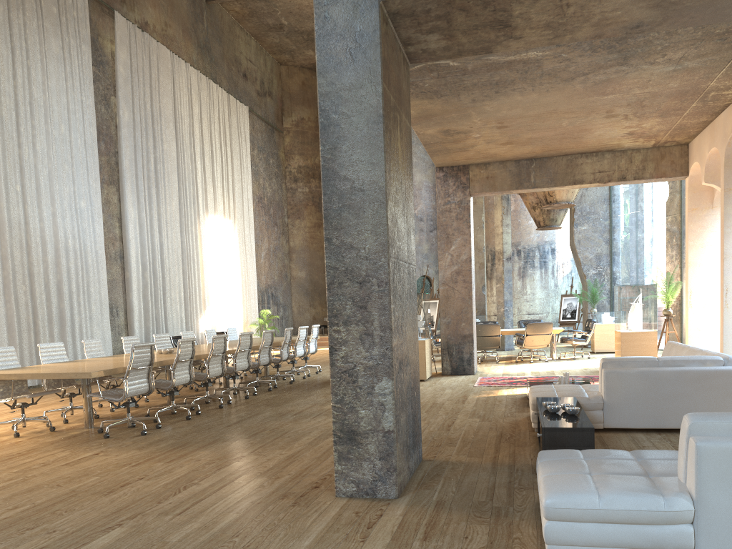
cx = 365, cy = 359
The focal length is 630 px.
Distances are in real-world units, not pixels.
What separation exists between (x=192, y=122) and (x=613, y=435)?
1657 centimetres

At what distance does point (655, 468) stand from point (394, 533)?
1477mm

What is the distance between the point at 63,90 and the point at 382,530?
43.7ft

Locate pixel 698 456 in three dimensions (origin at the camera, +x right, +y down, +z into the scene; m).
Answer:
(1.55, 0.45, 2.93)

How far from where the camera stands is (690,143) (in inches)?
412

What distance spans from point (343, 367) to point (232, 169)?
1848 cm

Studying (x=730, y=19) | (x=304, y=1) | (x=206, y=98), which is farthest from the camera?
(x=304, y=1)

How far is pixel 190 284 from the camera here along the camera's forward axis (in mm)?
18151

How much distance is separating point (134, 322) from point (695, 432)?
1455 cm

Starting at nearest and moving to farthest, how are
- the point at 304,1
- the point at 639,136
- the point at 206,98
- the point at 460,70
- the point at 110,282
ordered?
the point at 460,70, the point at 639,136, the point at 110,282, the point at 206,98, the point at 304,1

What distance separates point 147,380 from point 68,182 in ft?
26.9

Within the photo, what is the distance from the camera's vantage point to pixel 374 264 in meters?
4.17

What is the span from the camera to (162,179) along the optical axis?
16955mm

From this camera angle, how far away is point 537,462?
3802 mm

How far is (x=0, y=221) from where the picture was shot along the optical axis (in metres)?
11.6

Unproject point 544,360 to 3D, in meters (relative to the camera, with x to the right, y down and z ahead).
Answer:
(4.00, 0.03, 14.09)

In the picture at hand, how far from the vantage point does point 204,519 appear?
158 inches

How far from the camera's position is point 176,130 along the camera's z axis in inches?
696

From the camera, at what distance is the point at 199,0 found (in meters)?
19.5

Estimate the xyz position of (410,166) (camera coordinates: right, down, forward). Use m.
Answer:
(0.36, -1.55, 5.06)

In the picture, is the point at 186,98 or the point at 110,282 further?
the point at 186,98

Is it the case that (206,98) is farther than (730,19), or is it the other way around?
(206,98)

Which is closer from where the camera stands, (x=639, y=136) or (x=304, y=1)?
(x=639, y=136)
